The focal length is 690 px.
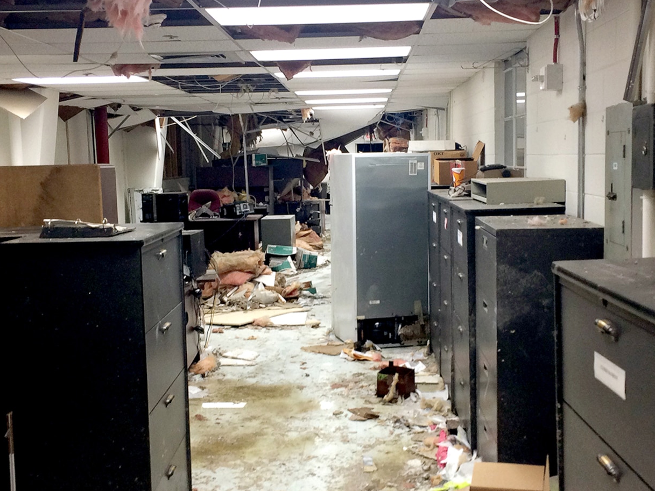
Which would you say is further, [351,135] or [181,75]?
[351,135]

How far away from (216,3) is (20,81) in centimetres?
340

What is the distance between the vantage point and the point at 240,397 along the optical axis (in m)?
4.40

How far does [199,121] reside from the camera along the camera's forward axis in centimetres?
1196

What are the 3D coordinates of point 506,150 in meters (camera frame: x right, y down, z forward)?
(1.42, -0.75, 5.46)

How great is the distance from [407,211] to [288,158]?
7.06 meters

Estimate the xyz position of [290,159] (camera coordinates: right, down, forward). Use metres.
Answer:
(-0.64, -1.49, 11.95)

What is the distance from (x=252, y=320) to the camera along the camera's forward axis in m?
6.33

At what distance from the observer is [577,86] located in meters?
3.34

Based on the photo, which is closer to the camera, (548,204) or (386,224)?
(548,204)

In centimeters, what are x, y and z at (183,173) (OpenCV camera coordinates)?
(-251, -126, 1210)

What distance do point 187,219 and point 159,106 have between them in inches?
77.1

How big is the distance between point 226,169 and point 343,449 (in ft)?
27.5

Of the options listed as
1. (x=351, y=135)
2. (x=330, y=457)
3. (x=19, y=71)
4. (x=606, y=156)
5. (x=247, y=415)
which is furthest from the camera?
(x=351, y=135)

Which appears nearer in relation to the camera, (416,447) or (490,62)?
(416,447)

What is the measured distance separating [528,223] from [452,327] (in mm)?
1165

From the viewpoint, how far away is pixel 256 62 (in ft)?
16.4

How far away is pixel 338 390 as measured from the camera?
4420mm

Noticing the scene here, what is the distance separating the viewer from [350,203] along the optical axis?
517 cm

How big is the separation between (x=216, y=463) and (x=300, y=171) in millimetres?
8890

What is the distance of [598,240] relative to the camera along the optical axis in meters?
2.75

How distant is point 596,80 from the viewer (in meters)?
3.09

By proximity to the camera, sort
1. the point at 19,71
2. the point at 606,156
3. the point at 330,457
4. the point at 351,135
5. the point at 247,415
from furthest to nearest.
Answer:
the point at 351,135 → the point at 19,71 → the point at 247,415 → the point at 330,457 → the point at 606,156
